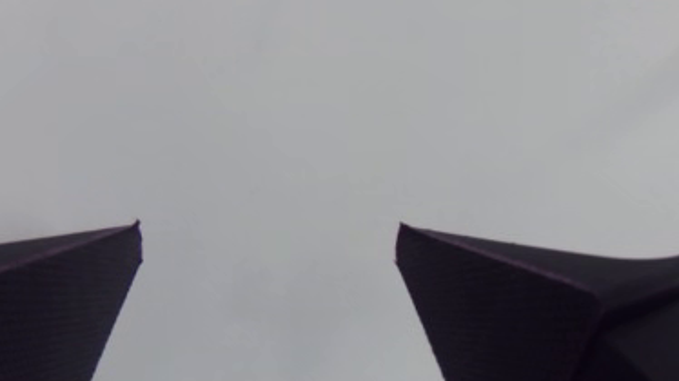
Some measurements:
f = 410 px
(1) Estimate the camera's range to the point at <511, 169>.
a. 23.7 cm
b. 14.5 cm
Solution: a. 23.7 cm
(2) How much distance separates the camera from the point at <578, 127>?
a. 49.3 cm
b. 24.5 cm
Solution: b. 24.5 cm
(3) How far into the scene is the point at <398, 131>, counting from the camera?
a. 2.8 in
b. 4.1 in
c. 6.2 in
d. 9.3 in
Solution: d. 9.3 in
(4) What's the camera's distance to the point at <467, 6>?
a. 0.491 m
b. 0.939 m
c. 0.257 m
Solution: c. 0.257 m
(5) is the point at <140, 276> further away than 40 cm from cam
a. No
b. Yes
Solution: a. No
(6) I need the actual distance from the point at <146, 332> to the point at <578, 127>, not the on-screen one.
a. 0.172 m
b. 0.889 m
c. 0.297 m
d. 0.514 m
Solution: c. 0.297 m
